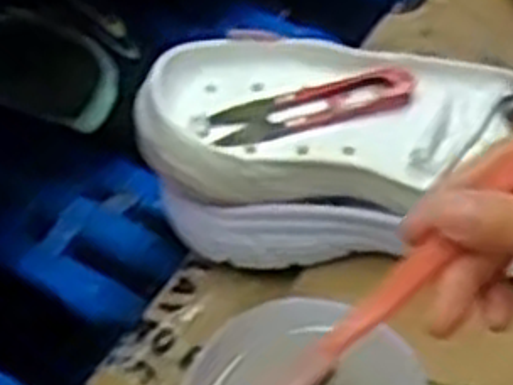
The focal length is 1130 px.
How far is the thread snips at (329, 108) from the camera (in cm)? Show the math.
Endpoints: (209, 130), (414, 79)
Physical size ~ 10.1 cm
Size in the image = sqrt((414 - 209)**2 + (130 - 79)**2) = 211 px
Depth = focal length * physical size / size in the image = 1130 * 10.1 / 211 = 54.1 cm
